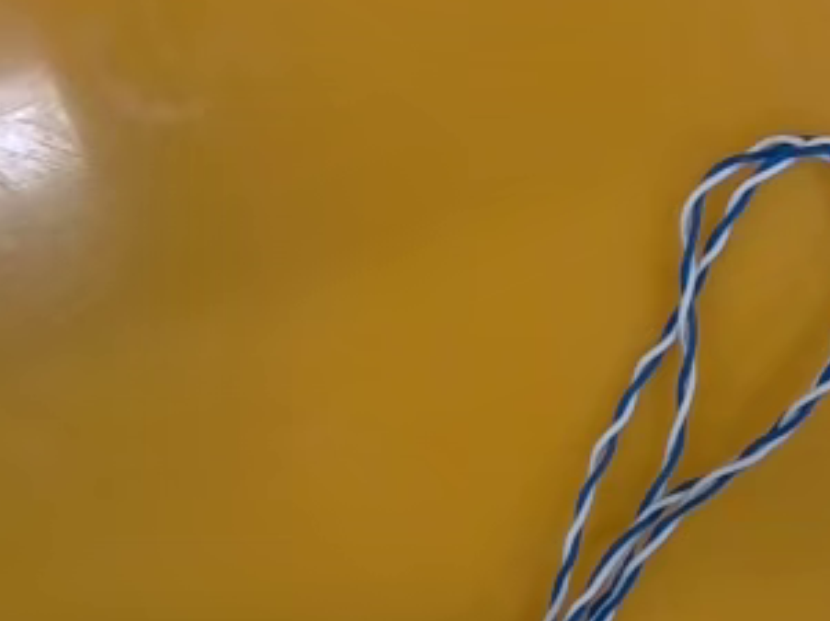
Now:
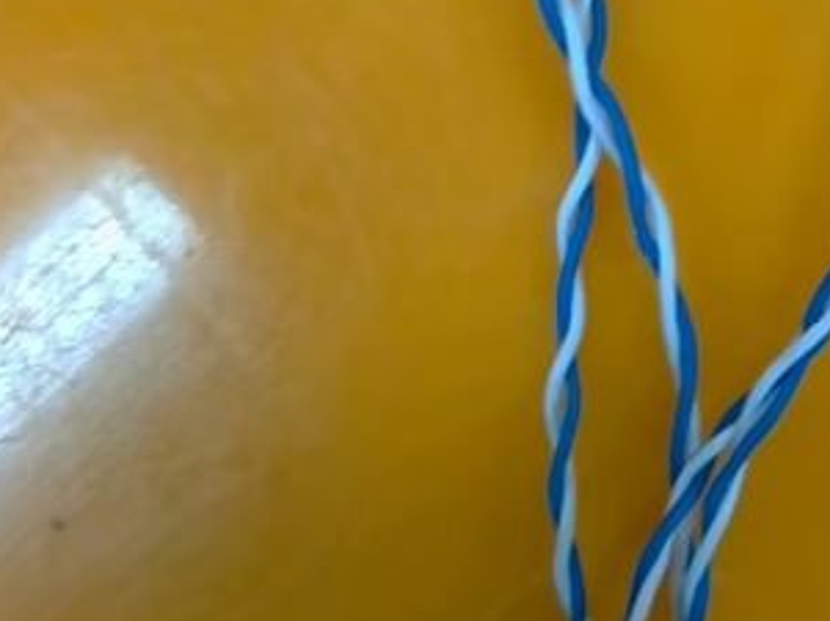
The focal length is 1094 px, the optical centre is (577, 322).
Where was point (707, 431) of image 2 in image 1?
[668, 492]
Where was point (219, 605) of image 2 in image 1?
[362, 496]
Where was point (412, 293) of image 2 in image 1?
[549, 371]
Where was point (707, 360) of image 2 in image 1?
[682, 457]
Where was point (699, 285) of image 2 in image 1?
[697, 417]
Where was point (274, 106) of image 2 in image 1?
[522, 254]
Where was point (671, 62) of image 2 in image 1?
[724, 311]
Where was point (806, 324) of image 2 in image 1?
[741, 456]
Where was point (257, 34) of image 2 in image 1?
[530, 218]
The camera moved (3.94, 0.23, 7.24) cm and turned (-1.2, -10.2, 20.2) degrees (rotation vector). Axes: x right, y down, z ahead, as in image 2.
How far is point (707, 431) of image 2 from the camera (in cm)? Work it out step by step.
In image 1: (668, 492)
Lens distortion: small
Without the rotation = (668, 492) rotated by (1.2, 10.2, -20.2) degrees = (916, 397)
Shift in x = 916 - 707 = 209 px
Pixels from centre = 916 - 577 = 339 px
Depth = (focal length × move right - pixels from centre × move ahead) / shift = (1094 × 3.94 - 339 × 7.24) / 209 = (4310.36 - 2454.36) / 209 = 1856 / 209 = 8.9 cm
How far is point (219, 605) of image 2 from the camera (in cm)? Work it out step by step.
In image 1: (362, 496)
Lens distortion: small
Without the rotation = (362, 496) rotated by (1.2, 10.2, -20.2) degrees = (624, 499)
Shift in x = 624 - 219 = 405 px
Pixels from centre = 624 - 577 = 47 px
Depth = (focal length × move right - pixels from centre × move ahead) / shift = (1094 × 3.94 - 47 × 7.24) / 405 = (4310.36 - 340.28) / 405 = 3970.08 / 405 = 9.8 cm
